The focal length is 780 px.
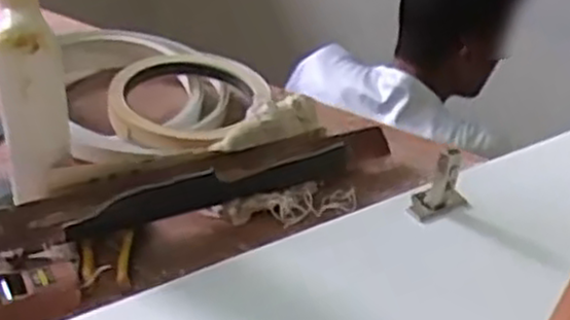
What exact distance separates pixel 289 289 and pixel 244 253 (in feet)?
0.183

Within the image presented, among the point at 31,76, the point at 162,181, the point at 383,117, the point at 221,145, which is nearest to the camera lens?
the point at 31,76

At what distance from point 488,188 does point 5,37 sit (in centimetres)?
49.6

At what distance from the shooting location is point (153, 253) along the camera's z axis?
74.9cm

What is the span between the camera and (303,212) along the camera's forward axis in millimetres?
807

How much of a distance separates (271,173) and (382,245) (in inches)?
5.56

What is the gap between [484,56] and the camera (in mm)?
1277

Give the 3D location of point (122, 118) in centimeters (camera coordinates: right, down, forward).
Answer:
(-17.9, -4.5, 86.1)

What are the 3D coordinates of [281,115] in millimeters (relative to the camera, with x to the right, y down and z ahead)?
(-4, -48, 862)

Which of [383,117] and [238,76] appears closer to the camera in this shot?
[238,76]

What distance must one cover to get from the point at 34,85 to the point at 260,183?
250 mm

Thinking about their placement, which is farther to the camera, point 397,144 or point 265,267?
point 397,144

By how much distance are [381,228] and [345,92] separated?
0.579 m

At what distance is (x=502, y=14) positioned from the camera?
49.61 inches

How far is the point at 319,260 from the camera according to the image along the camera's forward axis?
725 millimetres

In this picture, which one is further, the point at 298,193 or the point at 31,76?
the point at 298,193

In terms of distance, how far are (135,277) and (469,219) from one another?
0.334 m

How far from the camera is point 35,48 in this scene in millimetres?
656

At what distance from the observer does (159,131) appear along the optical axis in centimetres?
84.6

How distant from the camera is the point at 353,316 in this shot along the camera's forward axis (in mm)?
686

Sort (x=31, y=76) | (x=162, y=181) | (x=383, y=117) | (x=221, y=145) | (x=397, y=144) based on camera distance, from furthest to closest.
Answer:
(x=383, y=117)
(x=397, y=144)
(x=221, y=145)
(x=162, y=181)
(x=31, y=76)

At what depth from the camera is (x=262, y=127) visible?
848 mm

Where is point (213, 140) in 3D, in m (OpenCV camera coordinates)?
(-0.077, -0.020, 0.834)
